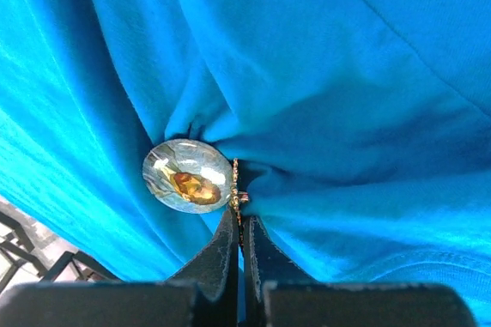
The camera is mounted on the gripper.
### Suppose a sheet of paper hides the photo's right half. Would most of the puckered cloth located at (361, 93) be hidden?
Yes

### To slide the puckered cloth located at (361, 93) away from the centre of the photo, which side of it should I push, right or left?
Left

